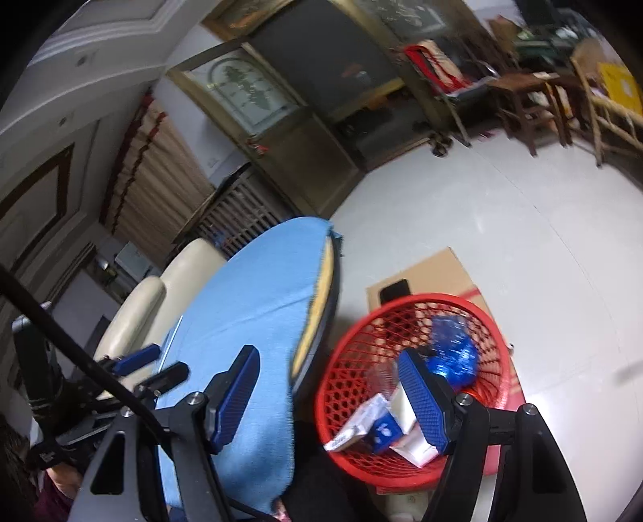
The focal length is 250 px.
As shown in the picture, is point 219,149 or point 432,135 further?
point 219,149

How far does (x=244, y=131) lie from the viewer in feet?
5.362

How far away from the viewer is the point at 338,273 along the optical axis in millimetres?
421

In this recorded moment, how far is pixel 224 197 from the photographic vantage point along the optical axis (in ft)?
7.056

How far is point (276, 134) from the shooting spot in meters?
1.794

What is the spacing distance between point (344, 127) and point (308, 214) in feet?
3.761

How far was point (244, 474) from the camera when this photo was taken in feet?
0.832

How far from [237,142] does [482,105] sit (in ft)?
7.480

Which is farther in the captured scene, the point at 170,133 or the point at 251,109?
the point at 170,133

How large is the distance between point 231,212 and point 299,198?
0.770m

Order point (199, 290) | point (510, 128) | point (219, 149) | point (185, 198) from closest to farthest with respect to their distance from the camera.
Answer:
point (199, 290), point (510, 128), point (219, 149), point (185, 198)

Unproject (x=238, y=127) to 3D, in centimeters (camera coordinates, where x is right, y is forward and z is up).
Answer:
(-69.5, 160.1, 124.1)

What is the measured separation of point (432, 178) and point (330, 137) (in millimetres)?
1122

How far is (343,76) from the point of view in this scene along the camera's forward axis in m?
1.808

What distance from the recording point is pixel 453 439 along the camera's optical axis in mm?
62

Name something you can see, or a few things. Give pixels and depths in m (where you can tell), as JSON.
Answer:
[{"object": "white medicine box", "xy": [354, 421]}, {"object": "blue crumpled wrapper", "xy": [454, 353], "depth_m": 0.293}, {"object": "red mesh basket", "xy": [422, 299]}]

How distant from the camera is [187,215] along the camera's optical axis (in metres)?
3.086

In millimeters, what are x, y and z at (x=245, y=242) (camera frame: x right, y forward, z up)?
(-869, 2562, 431)
